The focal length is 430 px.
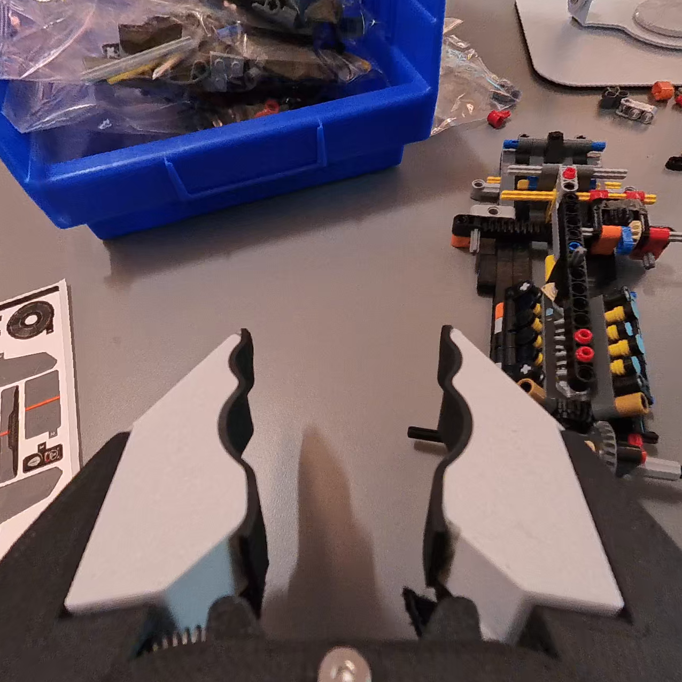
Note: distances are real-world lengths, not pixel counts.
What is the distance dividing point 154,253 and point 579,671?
258mm

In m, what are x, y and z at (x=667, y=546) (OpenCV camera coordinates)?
(0.051, 0.033, 0.064)

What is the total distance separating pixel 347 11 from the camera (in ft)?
0.800

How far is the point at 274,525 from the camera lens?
161mm

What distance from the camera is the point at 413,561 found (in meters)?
0.150

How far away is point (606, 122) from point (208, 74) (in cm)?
25.3

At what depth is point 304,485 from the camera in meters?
0.169

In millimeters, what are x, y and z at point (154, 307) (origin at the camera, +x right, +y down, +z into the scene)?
(-97, -16, 227)

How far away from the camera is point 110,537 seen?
0.067 meters

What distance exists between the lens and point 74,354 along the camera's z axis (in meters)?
0.213

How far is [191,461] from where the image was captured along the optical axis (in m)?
0.081

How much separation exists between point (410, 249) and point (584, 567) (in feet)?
0.650

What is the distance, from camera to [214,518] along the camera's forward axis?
0.229 feet

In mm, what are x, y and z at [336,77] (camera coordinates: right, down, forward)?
(-2, -142, 249)

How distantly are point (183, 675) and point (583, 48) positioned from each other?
0.447 metres

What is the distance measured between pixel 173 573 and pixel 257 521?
0.015 m

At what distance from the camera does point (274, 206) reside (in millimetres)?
268

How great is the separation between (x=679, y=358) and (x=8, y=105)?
32.4 centimetres
